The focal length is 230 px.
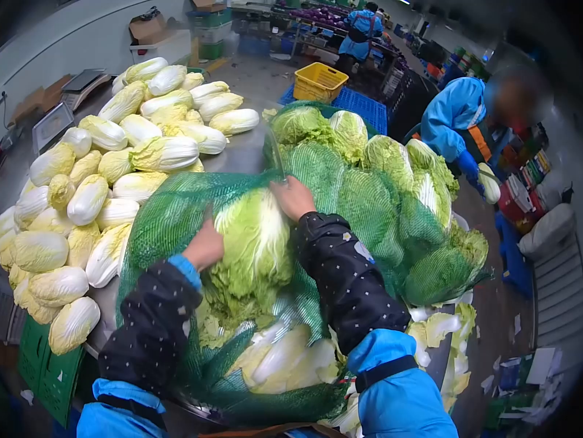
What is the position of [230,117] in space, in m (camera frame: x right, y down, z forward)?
(-0.220, -0.368, 0.737)

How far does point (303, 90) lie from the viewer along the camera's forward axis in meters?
2.021

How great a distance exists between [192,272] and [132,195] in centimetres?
42.1

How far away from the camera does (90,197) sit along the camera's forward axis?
0.367 meters

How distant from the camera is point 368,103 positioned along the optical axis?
2649 mm

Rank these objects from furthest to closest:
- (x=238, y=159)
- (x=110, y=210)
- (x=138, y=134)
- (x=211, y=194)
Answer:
(x=238, y=159) → (x=138, y=134) → (x=110, y=210) → (x=211, y=194)

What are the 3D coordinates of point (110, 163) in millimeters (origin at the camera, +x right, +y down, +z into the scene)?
(-517, -157, 472)

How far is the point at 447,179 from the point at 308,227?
62.4cm

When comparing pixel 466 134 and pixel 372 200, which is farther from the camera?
pixel 466 134

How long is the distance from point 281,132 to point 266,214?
0.868ft

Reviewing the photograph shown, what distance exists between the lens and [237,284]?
35.4 cm

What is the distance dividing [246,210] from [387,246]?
35.4cm

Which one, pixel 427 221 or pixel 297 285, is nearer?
pixel 427 221

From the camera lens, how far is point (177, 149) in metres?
0.543

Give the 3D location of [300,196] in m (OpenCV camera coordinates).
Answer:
(0.017, -0.039, 0.396)

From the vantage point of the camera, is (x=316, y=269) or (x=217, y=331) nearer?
(x=316, y=269)

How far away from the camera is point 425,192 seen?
50.9 cm

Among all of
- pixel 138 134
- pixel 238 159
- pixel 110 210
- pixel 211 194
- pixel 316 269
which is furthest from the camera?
pixel 238 159

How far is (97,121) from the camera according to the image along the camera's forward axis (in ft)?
1.418

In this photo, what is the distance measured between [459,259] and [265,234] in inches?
19.94

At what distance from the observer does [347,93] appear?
263.4 cm

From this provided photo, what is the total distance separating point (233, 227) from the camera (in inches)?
14.66

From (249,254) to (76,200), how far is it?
1.417 ft
